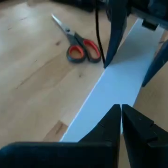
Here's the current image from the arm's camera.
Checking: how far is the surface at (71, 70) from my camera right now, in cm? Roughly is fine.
30cm

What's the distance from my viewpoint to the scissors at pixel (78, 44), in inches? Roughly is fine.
13in

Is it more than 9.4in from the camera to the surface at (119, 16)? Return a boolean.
False

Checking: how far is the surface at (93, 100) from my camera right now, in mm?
162mm

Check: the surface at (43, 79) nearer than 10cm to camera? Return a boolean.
False

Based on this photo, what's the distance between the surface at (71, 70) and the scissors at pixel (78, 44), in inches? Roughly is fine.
3in

